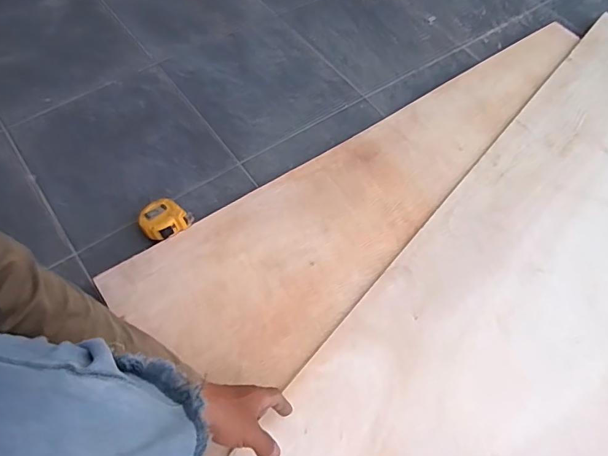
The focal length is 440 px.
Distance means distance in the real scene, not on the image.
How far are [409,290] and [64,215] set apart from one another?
22.10 inches

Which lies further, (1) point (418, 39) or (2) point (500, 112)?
(1) point (418, 39)

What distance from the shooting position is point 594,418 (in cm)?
62.5

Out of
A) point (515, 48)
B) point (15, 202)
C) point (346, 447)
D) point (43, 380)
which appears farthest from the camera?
point (515, 48)

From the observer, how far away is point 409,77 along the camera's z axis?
961 millimetres

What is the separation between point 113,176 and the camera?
0.749 m

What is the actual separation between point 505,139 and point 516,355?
0.420 metres

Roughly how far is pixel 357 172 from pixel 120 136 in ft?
1.416

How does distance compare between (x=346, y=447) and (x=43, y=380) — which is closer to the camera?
(x=43, y=380)

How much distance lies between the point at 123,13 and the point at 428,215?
77.5cm

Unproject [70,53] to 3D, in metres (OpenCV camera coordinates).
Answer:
(-0.469, -0.351, 0.881)

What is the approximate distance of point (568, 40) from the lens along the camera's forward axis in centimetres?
103.1

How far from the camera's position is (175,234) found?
0.683 meters

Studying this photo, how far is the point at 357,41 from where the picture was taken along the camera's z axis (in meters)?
1.004

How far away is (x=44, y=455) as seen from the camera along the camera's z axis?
0.196 meters

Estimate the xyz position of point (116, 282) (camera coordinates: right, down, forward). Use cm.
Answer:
(-27.1, 7.9, 64.0)

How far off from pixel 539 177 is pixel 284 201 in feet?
1.555

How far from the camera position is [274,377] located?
60.4 centimetres

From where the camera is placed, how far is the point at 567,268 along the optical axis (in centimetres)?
73.4

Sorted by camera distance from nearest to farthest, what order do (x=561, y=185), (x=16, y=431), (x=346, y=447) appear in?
(x=16, y=431), (x=346, y=447), (x=561, y=185)

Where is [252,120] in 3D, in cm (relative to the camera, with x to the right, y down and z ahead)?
(-9.7, -20.3, 83.2)

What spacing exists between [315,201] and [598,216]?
499 mm

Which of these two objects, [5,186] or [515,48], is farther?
[515,48]
